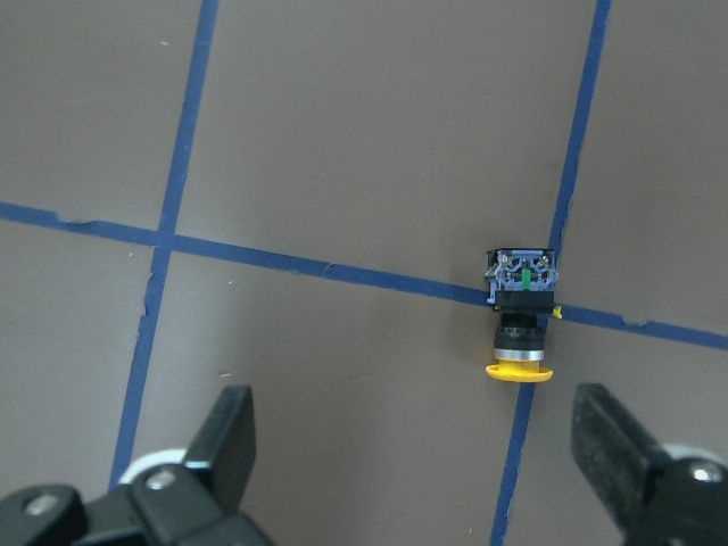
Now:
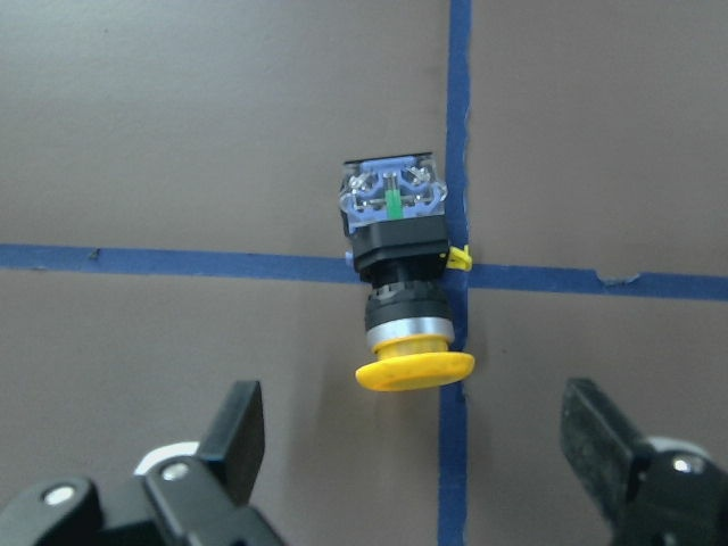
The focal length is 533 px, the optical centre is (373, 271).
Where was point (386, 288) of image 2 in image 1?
[514, 329]
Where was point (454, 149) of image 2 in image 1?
[557, 225]
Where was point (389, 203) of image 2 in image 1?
[523, 278]
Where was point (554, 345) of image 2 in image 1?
[589, 356]
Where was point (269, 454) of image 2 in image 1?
[426, 397]
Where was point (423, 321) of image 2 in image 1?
[531, 350]
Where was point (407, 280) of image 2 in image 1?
[527, 327]
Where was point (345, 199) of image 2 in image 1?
[498, 272]
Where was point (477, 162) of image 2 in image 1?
[570, 236]
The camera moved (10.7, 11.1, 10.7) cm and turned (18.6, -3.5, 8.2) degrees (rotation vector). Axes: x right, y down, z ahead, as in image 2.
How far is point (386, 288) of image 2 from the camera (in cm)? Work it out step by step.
Same point in image 1: (514, 329)
Lens distortion: small
Corrected for the turn = (514, 329) rotated by (-18.6, 3.5, -8.2) degrees = (585, 493)
Shift in y = 493 - 288 = 205 px
Pixels from centre = 493 - 271 = 222 px
Depth = (focal length × move down - pixels from centre × move ahead) / shift = (533 × 11.1 - 222 × 10.7) / 205 = (5916.3 - 2375.4) / 205 = 3540.9 / 205 = 17.3 cm
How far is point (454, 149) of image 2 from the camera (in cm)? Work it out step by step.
Same point in image 1: (557, 225)
Lens distortion: small
Corrected for the turn = (557, 225) rotated by (-18.6, 3.5, -8.2) degrees = (602, 371)
Shift in y = 371 - 149 = 222 px
Pixels from centre = 371 - 271 = 100 px
Depth = (focal length × move down - pixels from centre × move ahead) / shift = (533 × 11.1 - 100 × 10.7) / 222 = (5916.3 - 1070) / 222 = 4846.3 / 222 = 21.8 cm
